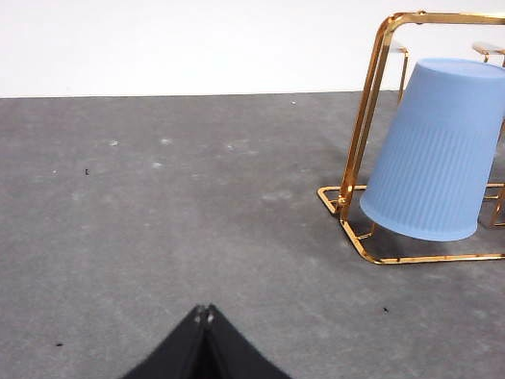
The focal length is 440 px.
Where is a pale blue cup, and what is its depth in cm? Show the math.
Pixel: (424, 192)
Edge pixels: (412, 237), (457, 58)
Apparent span = √((457 − 412)² + (237 − 58)²) = 185 px
True span ≈ 11.9 cm
Depth = focal length × true span ÷ apparent span = 440 × 11.9 ÷ 185 = 28.3 cm
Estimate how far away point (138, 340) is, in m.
0.278
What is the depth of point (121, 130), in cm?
57.5
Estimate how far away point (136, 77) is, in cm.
69.0
